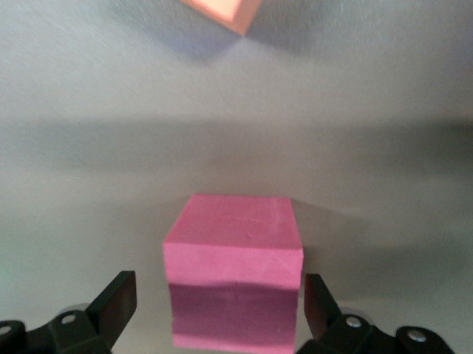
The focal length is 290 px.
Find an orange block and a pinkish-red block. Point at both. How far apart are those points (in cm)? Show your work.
Orange block: at (222, 11), depth ≈ 10.2 cm
Pinkish-red block: at (233, 236), depth ≈ 12.6 cm
Offset across the image ≈ 8.6 cm
Depth offset = 12.6 - 10.2 = 2.4 cm
Distance = √(offset across the image² + depth offset²) = √(8.6² + 2.4²) = 8.9 cm
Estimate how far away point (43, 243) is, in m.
0.200
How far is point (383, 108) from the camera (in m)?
0.147
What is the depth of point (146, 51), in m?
0.148
